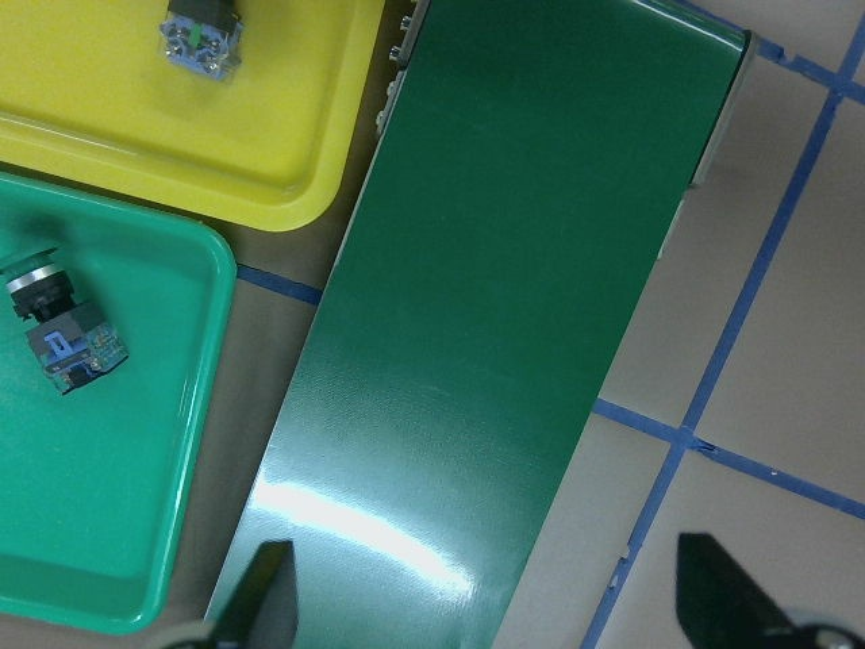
Operator: Sideways and up-down adjustment to point the claw at the shallow yellow plastic tray at x=248, y=149 (cm)? Roughly is fine.
Robot: left 12 centimeters, up 14 centimeters
Operator: Should you shift left or right to be lined up with the shallow green plastic tray at x=97, y=460?
Robot: left
Operator: remaining TCP advance to the shallow green plastic tray at x=97, y=460 (cm)? Roughly is fine.
Robot: 22 centimeters
Operator: After going 9 centimeters forward, am I still short of the shallow yellow plastic tray at x=248, y=149? (yes/no)
Robot: yes
